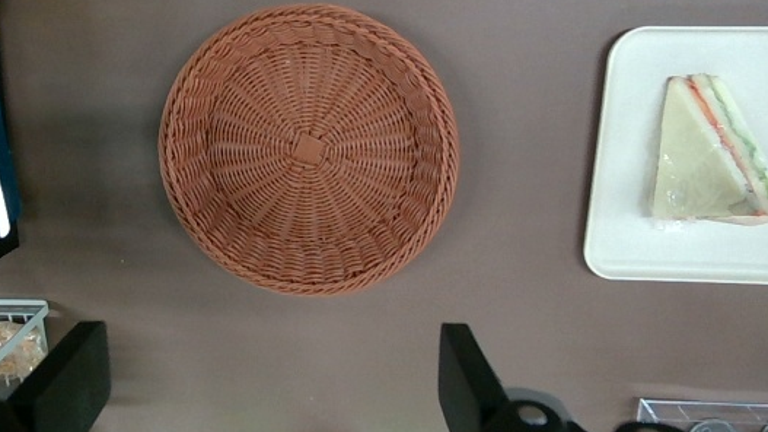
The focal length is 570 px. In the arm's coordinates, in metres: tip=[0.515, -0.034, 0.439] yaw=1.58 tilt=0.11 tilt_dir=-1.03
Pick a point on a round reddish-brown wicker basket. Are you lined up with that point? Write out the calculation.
Round reddish-brown wicker basket: at (306, 149)
Going straight down, the gripper lands at: (345, 109)
Gap right in the picture ≈ -0.040 m
Gap up in the picture ≈ -0.043 m
Picture right, in the arm's axes = (cos(yaw), sin(yaw)) = (cos(1.58), sin(1.58)) = (-0.009, 1.000)
Picture up, in the arm's axes = (-sin(yaw), cos(yaw)) = (-1.000, -0.009)
Move = gap right · picture right + gap up · picture up = -0.040 · (-0.009, 1.000) + (-0.043) · (-1.000, -0.009) = (0.043, -0.040) m
Target = tip + move = (0.515, -0.034) + (0.043, -0.040) = (0.558, -0.074) m
Length of the move = √(0.043² + (-0.040)²) = 0.059 m
Lined up (within 0.02 m)? 0.059 ≥ 0.02, so no
